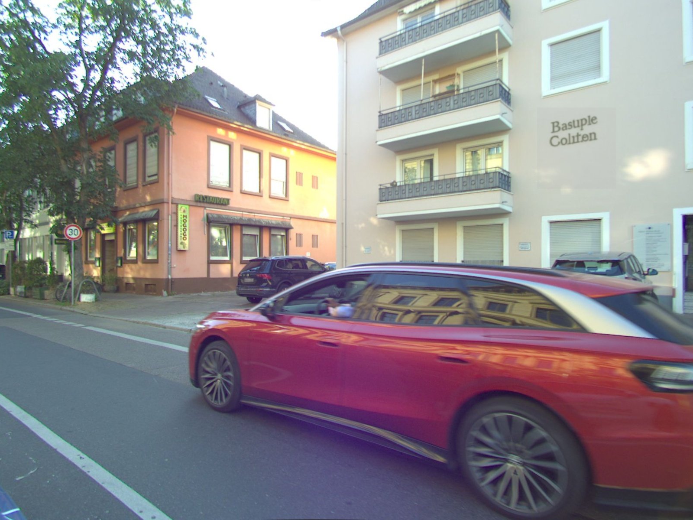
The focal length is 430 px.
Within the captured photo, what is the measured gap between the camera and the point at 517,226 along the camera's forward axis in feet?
46.6

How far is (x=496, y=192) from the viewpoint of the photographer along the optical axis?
527 inches

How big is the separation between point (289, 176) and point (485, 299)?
22.8 metres

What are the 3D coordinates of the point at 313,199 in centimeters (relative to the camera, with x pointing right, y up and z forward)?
(-205, 363, 2660)

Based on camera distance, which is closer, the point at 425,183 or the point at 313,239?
the point at 425,183

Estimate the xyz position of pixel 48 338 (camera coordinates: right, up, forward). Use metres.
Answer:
(-6.27, -1.61, 8.71)

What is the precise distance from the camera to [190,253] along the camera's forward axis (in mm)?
19625

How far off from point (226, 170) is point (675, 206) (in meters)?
17.7

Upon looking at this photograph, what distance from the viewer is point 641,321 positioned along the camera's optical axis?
248 centimetres

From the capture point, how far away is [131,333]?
9.68 metres

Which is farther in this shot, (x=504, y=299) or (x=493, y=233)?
(x=493, y=233)

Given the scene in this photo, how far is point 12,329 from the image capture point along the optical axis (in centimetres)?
994

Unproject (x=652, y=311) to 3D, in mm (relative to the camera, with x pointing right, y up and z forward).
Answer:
(1634, -265, 2427)

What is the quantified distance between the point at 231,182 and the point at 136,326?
12129mm

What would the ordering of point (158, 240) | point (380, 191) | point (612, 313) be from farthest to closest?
point (158, 240), point (380, 191), point (612, 313)

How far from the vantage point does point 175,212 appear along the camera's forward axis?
62.6 feet

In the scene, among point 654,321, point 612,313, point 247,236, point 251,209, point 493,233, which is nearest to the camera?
point 654,321

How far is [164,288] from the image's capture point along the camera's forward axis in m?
18.5

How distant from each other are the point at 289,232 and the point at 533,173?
1426 centimetres

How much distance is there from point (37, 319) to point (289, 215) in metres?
14.4

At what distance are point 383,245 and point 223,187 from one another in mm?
9081

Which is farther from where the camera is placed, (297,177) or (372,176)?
(297,177)

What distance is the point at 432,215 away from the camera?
50.6ft
